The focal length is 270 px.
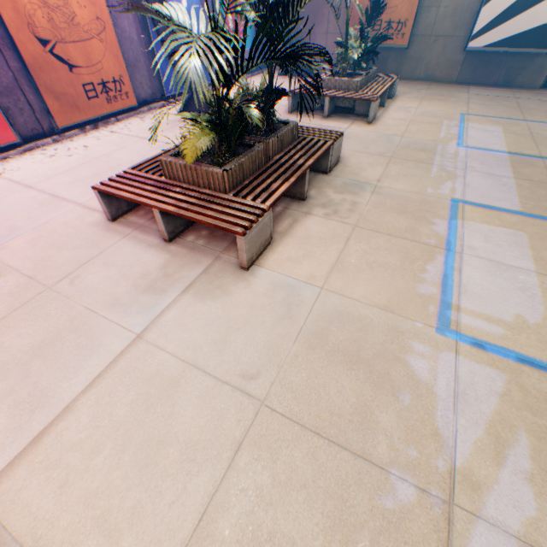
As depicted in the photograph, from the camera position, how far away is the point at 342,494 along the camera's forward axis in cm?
194

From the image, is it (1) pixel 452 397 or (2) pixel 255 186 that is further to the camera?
(2) pixel 255 186

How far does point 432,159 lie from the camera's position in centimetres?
611

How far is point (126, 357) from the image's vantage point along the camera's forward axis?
8.91ft

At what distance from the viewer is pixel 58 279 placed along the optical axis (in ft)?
11.5

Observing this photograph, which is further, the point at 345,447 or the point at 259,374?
the point at 259,374

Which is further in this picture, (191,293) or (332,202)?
(332,202)

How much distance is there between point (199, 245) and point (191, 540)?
3.12m

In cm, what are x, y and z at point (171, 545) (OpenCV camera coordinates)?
(-66, 175, 176)

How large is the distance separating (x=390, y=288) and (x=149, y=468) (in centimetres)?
297

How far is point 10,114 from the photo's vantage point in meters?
6.25

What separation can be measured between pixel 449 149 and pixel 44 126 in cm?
996

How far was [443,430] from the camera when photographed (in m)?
2.22

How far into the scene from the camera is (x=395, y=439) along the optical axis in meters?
2.18

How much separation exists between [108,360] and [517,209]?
6.32 meters

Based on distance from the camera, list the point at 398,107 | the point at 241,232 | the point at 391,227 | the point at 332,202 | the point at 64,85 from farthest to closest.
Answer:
1. the point at 398,107
2. the point at 64,85
3. the point at 332,202
4. the point at 391,227
5. the point at 241,232

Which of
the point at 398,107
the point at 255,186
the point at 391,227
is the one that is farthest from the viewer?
the point at 398,107

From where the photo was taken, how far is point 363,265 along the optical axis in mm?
3643

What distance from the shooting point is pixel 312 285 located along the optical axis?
338cm

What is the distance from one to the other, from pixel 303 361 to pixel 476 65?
1505 cm

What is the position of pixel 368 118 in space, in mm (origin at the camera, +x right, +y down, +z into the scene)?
(2728, -4440, 7828)

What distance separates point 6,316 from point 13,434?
149cm

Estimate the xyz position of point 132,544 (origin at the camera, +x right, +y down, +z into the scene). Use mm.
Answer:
(-908, 1753, 1767)
